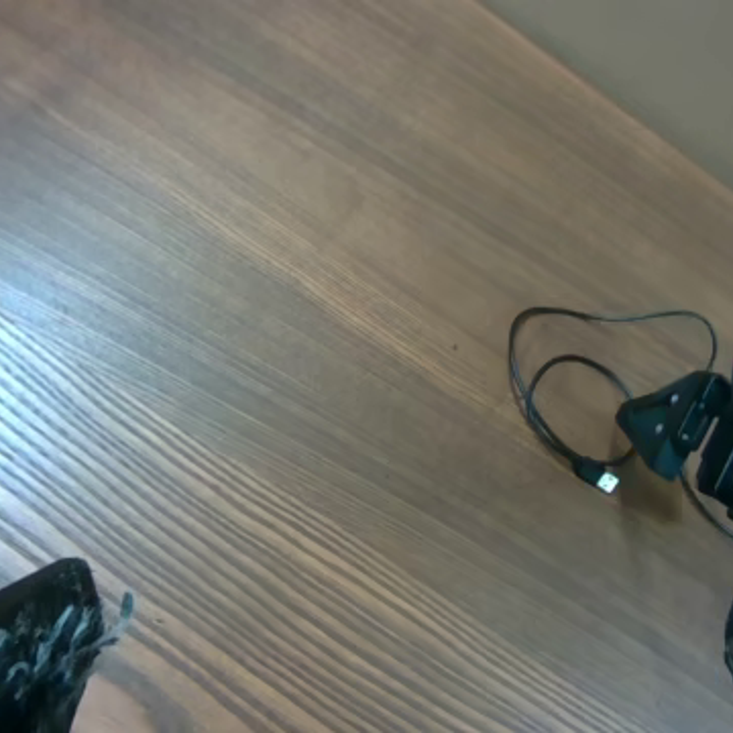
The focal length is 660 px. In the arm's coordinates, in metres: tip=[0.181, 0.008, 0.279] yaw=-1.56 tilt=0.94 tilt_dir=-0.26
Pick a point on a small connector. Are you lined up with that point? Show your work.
Small connector: pixel (591, 471)
Spot straight below the gripper: (224, 649)
Error right in the picture ≈ 0.239 m
Error up in the picture ≈ 0.123 m
Picture right, in the arm's axes = (cos(yaw), sin(yaw)) = (cos(-1.56), sin(-1.56)) = (0.011, -1.000)
Picture up, in the arm's axes = (-sin(yaw), cos(yaw)) = (1.000, 0.011)
Move = error right × picture right + error up × picture up = 0.239 × (0.011, -1.000) + 0.123 × (1.000, 0.011) = (0.126, -0.238) m
New position = tip + move = (0.181, 0.008) + (0.126, -0.238) = (0.307, -0.230) m
Distance to move = √(0.126² + (-0.238)²) = 0.269 m
Lined up (within 0.02 m)? 0.269 ≥ 0.02, so no
